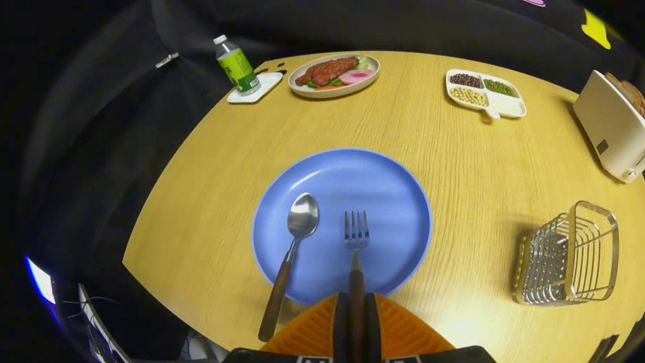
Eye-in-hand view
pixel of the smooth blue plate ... (389, 183)
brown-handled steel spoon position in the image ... (298, 231)
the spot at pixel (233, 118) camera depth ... 52.2 cm
